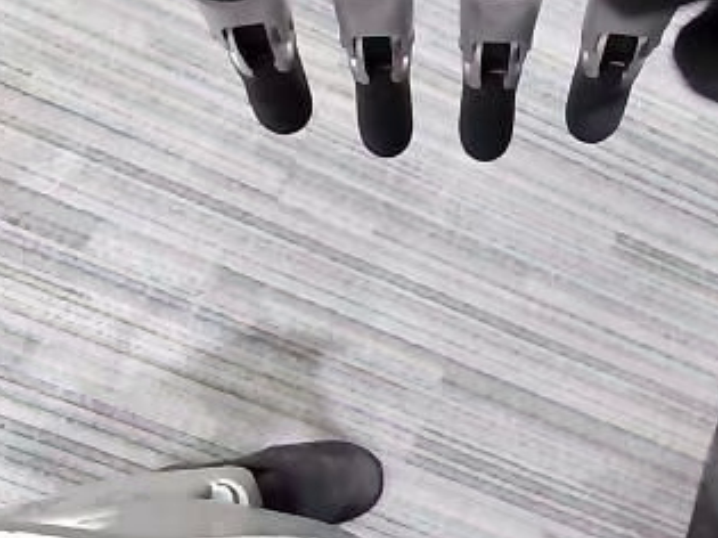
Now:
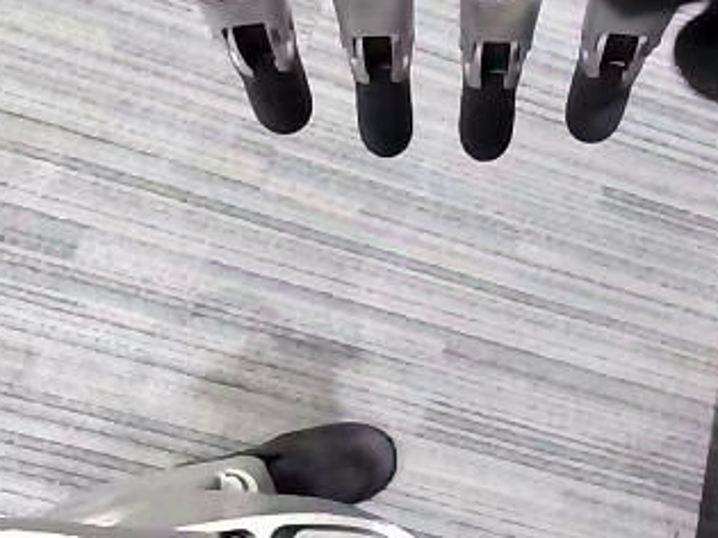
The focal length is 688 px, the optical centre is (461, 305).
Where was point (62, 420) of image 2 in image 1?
[55, 410]
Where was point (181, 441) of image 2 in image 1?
[171, 443]
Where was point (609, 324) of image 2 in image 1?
[608, 370]
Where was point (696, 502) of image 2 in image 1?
out of view
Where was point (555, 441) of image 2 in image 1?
[542, 480]
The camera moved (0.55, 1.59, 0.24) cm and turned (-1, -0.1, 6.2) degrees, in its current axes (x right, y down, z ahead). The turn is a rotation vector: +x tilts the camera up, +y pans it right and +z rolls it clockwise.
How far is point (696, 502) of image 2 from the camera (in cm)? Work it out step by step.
Same point in image 1: out of view, so can't triangulate
Estimated depth: about 60.6 cm
